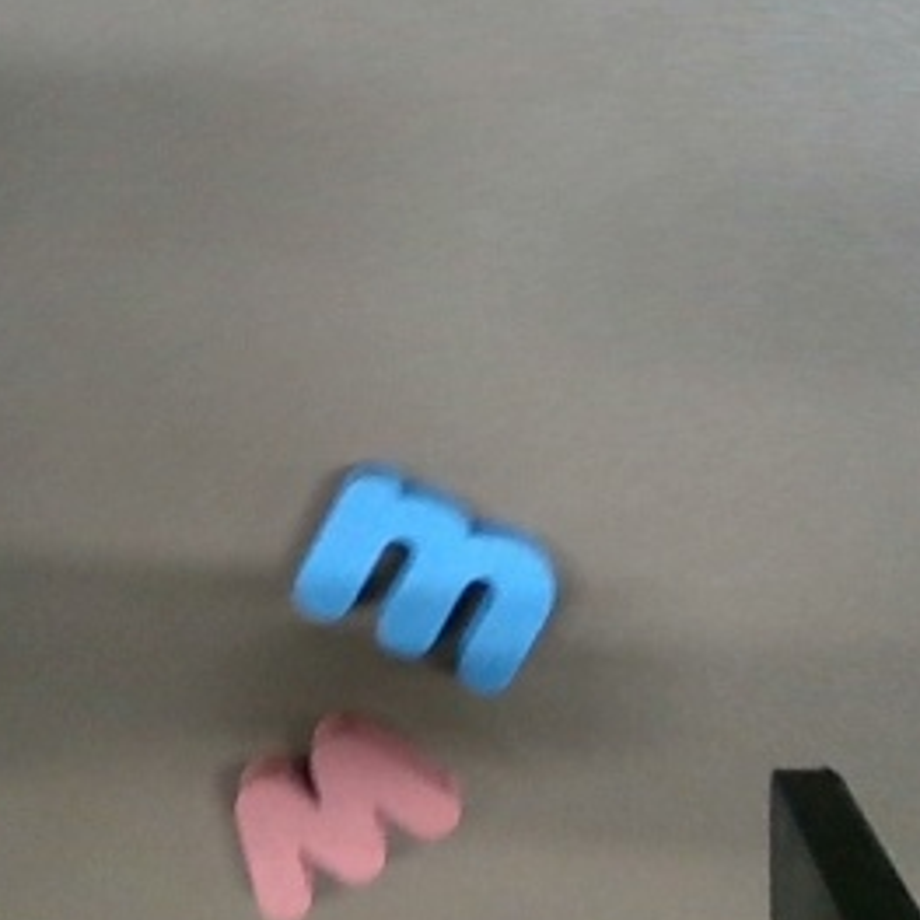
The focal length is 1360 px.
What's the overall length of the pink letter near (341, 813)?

Somewhere around 3.3 centimeters.

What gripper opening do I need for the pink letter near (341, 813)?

Roughly 2.1 centimeters.

